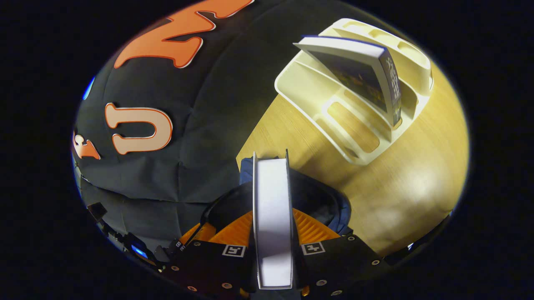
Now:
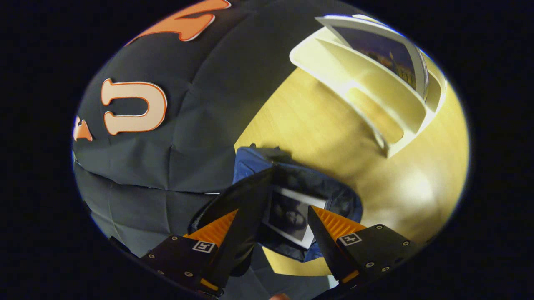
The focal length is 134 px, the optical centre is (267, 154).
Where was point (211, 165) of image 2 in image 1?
[216, 177]
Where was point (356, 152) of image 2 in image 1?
[339, 161]
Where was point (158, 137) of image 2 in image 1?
[166, 155]
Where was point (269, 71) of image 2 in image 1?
[260, 91]
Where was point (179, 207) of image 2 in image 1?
[190, 217]
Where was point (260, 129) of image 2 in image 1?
[257, 143]
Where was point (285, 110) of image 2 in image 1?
[277, 125]
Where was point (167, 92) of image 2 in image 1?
[171, 116]
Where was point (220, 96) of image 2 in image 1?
[220, 117]
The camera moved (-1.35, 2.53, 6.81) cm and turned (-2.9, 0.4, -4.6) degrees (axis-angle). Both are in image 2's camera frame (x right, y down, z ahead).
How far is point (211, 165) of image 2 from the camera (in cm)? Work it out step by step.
In image 1: (216, 177)
Lens distortion: small
Without the rotation = (216, 177) rotated by (2.9, -0.4, 4.6) degrees = (214, 166)
Shift in x = 214 - 211 = 3 px, too small to triangulate
Depth ~ 65.9 cm
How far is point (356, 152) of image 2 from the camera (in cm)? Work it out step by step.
In image 1: (339, 161)
Lens distortion: too large to triangulate
Depth ~ 24.8 cm
